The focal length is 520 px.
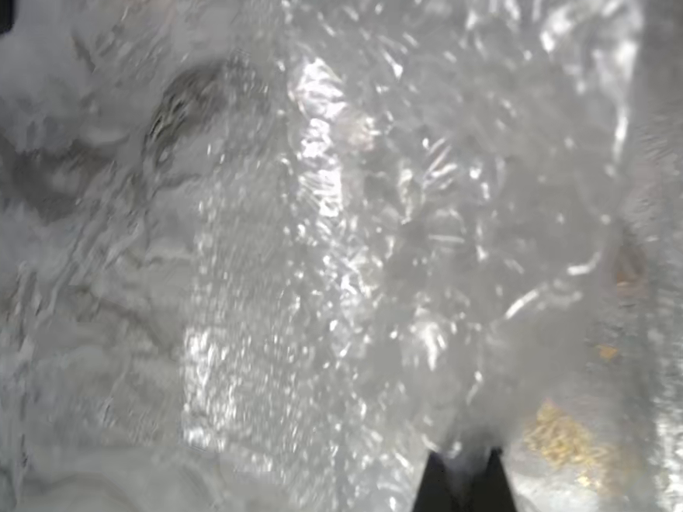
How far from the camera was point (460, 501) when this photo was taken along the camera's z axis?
82 mm

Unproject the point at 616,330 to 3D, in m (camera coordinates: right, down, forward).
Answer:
(0.141, 0.037, 0.250)

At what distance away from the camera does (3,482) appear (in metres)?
0.53

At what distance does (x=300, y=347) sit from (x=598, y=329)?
18.9cm

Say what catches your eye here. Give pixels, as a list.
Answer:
- bubble wrap (462, 178)

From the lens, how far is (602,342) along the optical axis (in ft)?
0.84

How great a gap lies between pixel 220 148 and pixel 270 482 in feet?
0.69

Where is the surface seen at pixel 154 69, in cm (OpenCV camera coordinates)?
(-13.4, -13.3, 43.0)

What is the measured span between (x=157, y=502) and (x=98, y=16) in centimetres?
34.7

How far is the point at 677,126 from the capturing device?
226 mm

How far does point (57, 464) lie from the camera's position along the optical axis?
19.51 inches

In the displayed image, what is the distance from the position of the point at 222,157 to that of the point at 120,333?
151 mm

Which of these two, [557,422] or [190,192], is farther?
[190,192]

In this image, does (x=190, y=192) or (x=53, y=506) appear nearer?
(x=190, y=192)

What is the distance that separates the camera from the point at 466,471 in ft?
0.29

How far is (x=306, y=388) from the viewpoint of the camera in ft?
1.19

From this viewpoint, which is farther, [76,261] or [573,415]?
[76,261]

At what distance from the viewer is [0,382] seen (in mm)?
536
